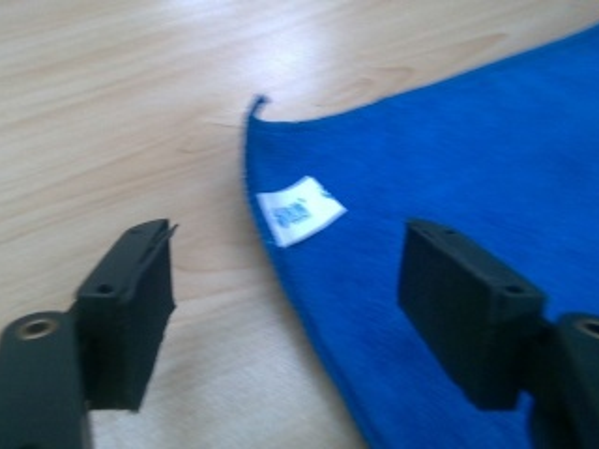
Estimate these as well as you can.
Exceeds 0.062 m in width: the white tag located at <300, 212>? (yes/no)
No.
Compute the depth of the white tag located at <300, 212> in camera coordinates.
15.7 cm from the camera.
